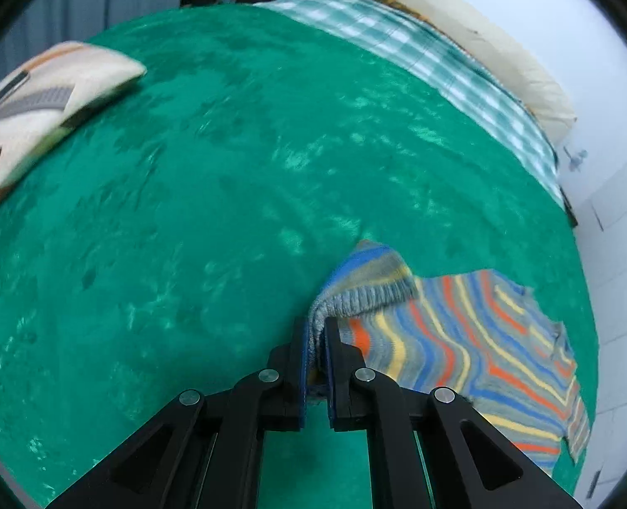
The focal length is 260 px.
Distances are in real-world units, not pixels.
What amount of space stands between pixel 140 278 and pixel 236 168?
5.35 inches

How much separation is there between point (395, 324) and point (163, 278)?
7.42 inches

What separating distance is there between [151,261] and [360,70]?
1.995 feet

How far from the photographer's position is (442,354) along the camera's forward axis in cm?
20.4

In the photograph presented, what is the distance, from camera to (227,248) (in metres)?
0.194

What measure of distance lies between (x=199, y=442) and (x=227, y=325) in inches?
4.85

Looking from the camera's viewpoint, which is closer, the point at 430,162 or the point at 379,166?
the point at 379,166

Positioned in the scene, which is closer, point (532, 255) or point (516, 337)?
point (516, 337)

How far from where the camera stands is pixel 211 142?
0.789 ft

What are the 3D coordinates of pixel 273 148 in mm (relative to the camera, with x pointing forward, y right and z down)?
(261, -44, -115)

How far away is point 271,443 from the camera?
0.136 m

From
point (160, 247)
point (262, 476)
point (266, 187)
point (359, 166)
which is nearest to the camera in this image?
point (262, 476)

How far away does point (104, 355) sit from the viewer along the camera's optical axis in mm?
127

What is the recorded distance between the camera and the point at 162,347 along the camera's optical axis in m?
0.147

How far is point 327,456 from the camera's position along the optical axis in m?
0.141

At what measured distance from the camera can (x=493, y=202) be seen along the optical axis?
1.326 ft

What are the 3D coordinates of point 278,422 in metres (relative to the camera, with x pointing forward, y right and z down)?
(0.061, -0.010, 0.047)
